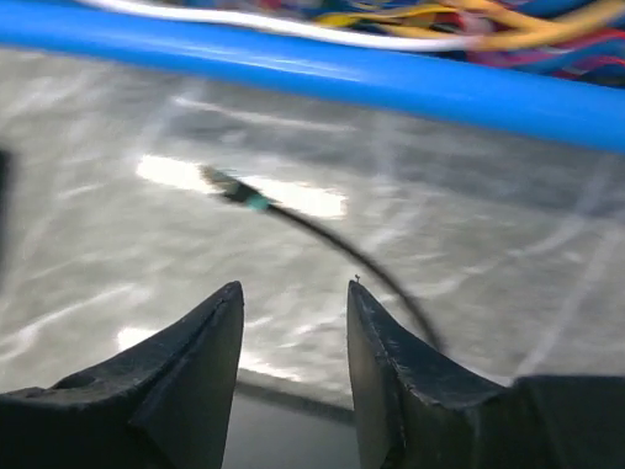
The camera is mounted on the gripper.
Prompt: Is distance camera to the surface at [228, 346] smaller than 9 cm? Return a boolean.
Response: False

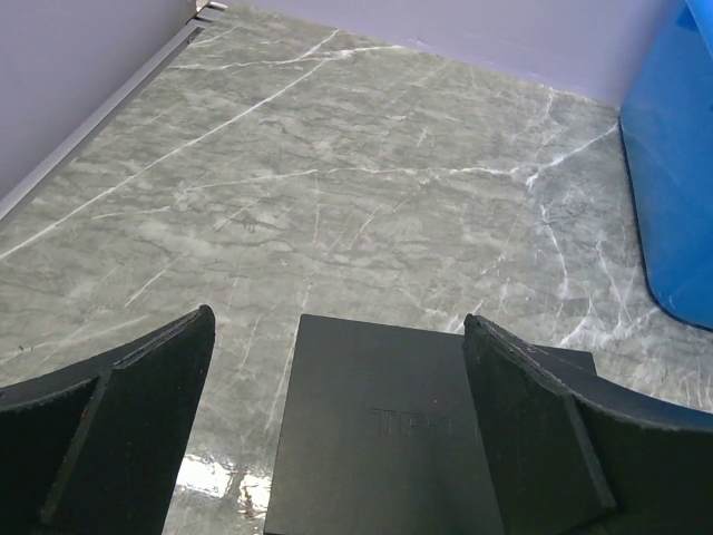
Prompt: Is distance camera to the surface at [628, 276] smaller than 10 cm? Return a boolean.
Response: False

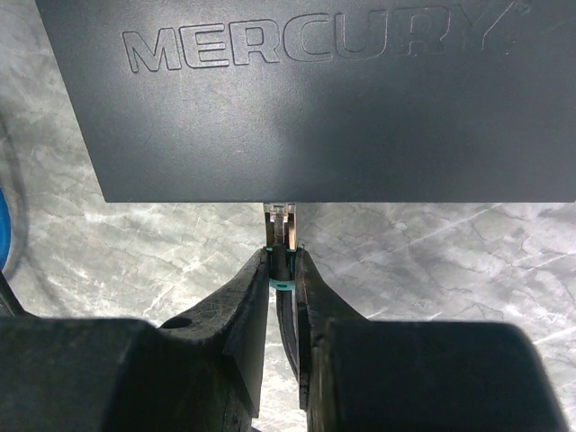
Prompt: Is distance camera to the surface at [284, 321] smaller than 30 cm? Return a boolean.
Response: True

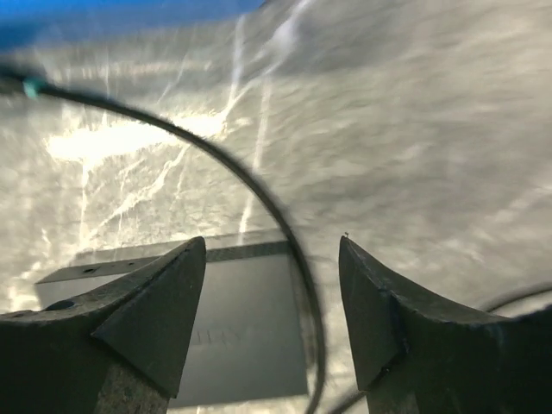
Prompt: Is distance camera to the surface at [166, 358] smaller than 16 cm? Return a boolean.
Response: True

